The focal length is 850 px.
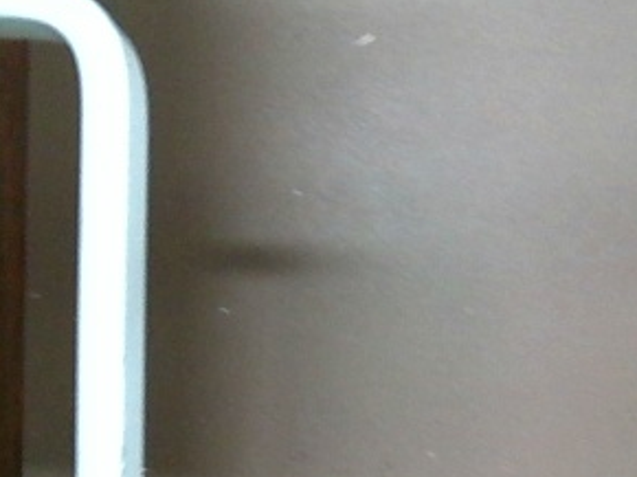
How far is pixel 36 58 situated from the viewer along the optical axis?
303mm

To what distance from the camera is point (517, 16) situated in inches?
11.24

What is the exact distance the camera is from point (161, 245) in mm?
297

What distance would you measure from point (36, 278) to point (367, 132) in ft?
0.406

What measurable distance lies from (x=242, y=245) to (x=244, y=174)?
0.024m

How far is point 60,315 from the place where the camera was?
29.8 cm

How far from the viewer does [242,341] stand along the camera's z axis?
11.45 inches

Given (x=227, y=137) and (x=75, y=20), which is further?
(x=227, y=137)

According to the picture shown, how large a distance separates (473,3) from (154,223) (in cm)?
13.1

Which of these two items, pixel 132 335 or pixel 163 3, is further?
pixel 163 3

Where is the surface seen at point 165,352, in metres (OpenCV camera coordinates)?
(-0.052, 0.039, 0.294)

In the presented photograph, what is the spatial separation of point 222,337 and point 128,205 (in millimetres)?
157

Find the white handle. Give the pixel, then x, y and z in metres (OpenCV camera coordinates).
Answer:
(110, 379), at (-0.033, 0.023, 0.137)

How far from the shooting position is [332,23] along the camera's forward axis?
0.294 m

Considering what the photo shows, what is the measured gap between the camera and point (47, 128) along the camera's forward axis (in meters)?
0.303

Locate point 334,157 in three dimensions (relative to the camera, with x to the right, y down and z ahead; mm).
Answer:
(6, -27, 291)

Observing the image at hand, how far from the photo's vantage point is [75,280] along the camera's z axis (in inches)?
11.73
